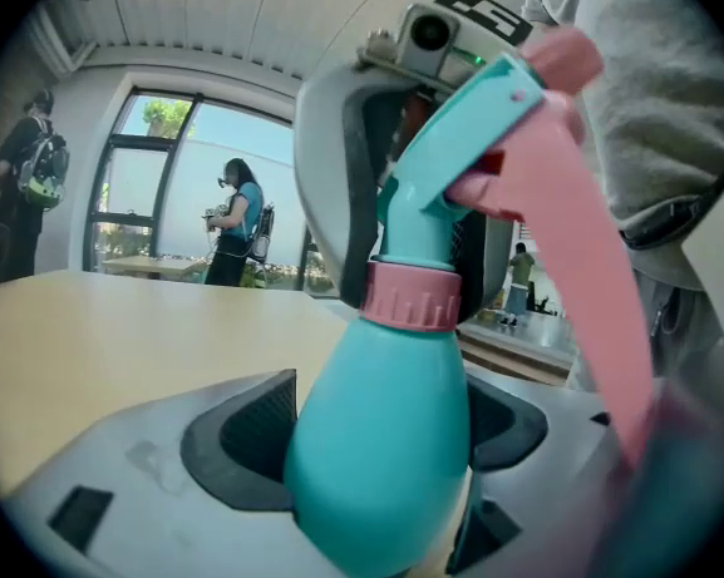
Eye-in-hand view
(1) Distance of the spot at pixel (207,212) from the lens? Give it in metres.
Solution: 1.12 m
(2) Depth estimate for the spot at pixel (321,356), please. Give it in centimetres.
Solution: 33 cm
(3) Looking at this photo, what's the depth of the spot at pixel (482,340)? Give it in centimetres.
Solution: 243 cm
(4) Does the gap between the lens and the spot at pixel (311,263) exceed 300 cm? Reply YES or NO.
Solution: NO
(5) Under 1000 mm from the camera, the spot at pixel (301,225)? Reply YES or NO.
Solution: NO
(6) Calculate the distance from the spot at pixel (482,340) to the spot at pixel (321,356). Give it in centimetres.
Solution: 284 cm
